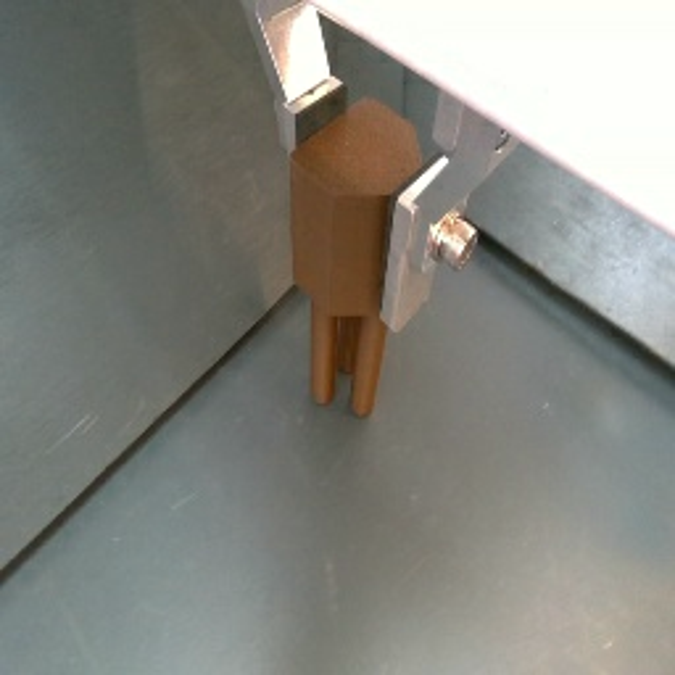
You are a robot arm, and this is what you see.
Which one is closer up, the surface at (336,634) or the surface at (196,312)?
a) the surface at (196,312)
b) the surface at (336,634)
=> b
How far away does the surface at (38,615) sit from the point where this was shot?
a) 0.155m
b) 0.097m
=> a
Need the farther of the surface at (61,370) and the surface at (599,196) from the camera.
a) the surface at (61,370)
b) the surface at (599,196)
=> b
So how far away from us is the surface at (220,555) in this picture?
a) 0.362m
b) 0.037m
c) 0.079m
d) 0.169m
=> d
Next, the distance between the surface at (410,605) and the surface at (196,312).
a) 0.134m
b) 0.350m
c) 0.083m
d) 0.216m
=> a
What's the depth to the surface at (410,605)?
a) 0.051m
b) 0.028m
c) 0.164m
d) 0.091m
=> c
how far between the surface at (599,196) and the surface at (220,555)
a) 0.239m
b) 0.418m
=> a
